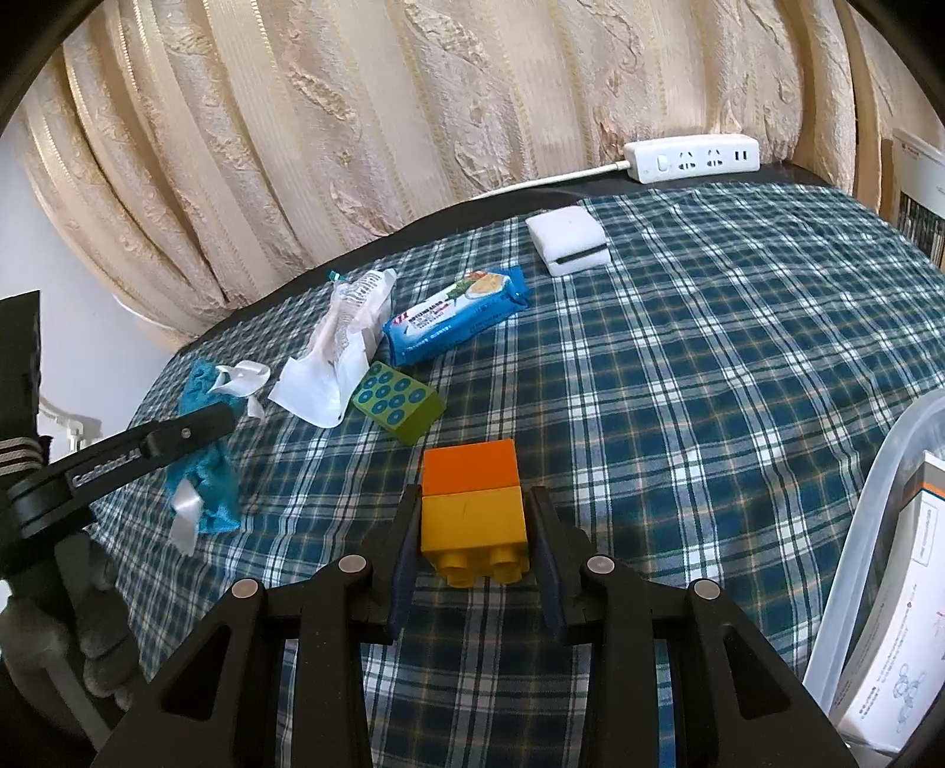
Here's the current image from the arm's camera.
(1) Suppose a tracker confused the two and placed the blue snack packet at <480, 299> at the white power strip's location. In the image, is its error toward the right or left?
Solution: right
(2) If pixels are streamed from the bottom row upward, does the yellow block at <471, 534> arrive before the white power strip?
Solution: yes
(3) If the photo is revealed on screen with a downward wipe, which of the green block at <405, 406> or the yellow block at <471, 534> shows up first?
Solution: the green block
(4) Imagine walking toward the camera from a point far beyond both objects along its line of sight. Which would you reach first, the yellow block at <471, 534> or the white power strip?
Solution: the white power strip
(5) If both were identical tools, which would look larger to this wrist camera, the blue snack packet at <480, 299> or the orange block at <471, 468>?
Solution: the orange block
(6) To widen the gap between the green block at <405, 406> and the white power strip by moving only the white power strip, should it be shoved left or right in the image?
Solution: right
